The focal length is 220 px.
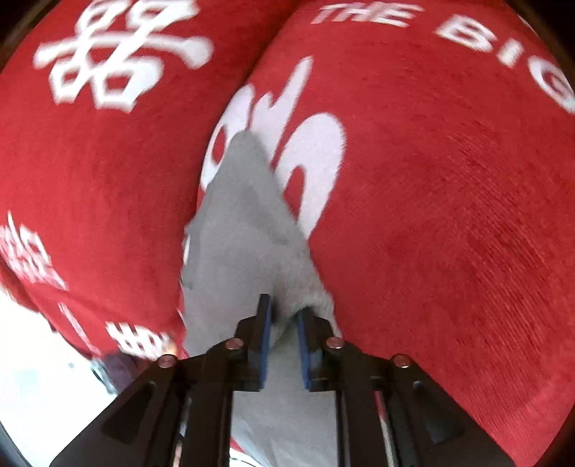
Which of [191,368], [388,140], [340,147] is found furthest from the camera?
[340,147]

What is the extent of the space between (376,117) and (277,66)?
0.391 ft

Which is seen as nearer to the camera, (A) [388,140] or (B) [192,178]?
(A) [388,140]

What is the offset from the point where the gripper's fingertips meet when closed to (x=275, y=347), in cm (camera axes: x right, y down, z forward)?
(-0.8, 4.3, 2.7)

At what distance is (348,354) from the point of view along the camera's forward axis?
7.1 centimetres

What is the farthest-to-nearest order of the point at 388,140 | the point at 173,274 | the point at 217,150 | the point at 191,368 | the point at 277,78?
the point at 173,274 > the point at 217,150 > the point at 277,78 > the point at 388,140 > the point at 191,368

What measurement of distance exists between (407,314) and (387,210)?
49 millimetres

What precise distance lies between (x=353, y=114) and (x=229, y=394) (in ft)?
0.46

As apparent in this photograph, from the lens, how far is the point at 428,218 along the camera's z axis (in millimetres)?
79

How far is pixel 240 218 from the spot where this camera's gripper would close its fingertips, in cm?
7.9

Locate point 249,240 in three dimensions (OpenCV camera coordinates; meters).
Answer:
(-0.026, -0.002, 0.162)

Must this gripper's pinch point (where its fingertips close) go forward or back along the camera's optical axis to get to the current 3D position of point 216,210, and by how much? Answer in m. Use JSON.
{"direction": "forward", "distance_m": 0.078}

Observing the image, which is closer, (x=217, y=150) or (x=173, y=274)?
(x=217, y=150)

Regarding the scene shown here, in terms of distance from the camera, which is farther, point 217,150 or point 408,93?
point 217,150

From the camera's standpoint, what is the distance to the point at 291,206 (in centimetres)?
14.6

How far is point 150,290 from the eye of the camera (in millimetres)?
379

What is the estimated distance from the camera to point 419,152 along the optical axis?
0.08 metres

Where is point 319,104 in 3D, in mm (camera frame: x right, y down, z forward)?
(23, -89, 121)

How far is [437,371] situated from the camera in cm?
7.1

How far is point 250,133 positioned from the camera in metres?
0.18

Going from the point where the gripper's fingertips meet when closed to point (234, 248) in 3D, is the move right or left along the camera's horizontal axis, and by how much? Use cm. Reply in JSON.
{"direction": "left", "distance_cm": 4.2}

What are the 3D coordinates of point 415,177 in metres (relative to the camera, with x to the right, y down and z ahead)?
(0.058, -0.029, 0.082)

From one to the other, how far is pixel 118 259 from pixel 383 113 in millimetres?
384

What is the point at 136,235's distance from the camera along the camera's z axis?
0.880 ft

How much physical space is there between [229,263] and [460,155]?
0.18m

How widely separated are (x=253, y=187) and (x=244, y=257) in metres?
0.05

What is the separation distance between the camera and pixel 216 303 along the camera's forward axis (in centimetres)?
24.1
